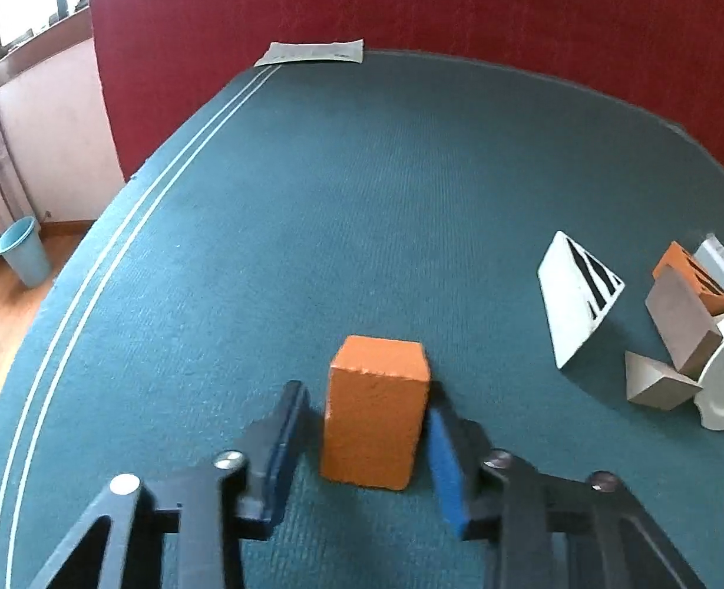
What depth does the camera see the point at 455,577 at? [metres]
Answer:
0.086
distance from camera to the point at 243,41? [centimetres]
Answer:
45.6
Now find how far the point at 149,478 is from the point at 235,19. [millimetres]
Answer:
608
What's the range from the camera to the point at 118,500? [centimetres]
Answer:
5.7
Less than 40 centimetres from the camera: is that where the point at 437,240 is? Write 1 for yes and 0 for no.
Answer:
1
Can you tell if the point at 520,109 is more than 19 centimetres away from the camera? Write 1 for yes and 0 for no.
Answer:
1
